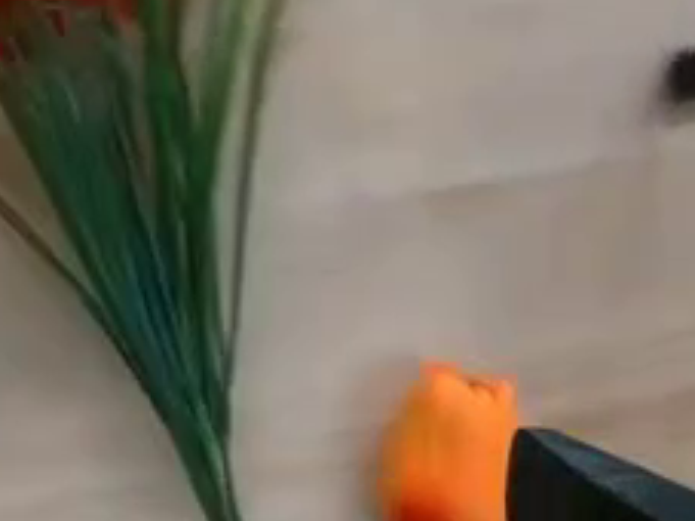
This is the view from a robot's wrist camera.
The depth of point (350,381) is 26 cm.
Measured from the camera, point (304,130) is 25 cm away.
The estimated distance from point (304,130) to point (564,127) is 7 cm.
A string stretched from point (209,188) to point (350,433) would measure 7 cm.
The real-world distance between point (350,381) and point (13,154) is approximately 10 cm.
